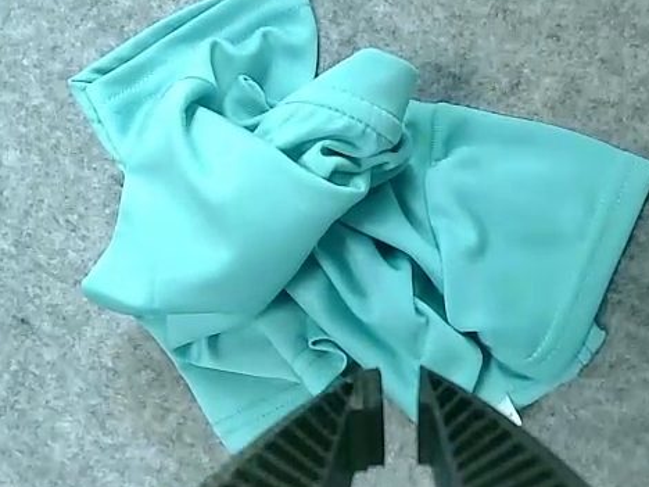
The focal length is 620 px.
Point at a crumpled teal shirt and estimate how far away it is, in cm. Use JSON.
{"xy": [296, 211], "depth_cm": 21.6}
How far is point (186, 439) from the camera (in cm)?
29.1
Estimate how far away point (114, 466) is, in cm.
29.2
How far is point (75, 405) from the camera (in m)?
0.294
